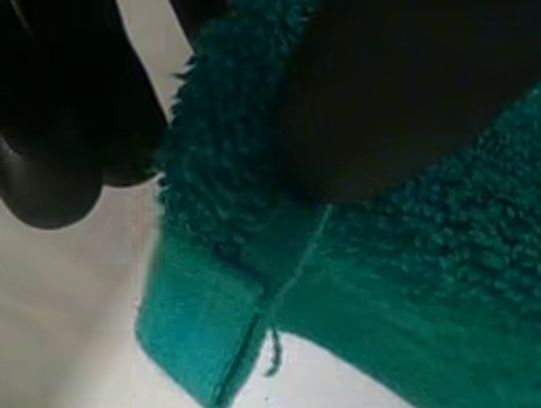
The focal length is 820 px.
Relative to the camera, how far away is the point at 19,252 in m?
0.626

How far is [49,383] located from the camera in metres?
0.666

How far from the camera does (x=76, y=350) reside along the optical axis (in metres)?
0.668

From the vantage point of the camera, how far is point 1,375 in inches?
25.56

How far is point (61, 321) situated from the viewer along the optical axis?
25.82 inches

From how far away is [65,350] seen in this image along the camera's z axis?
0.664 metres
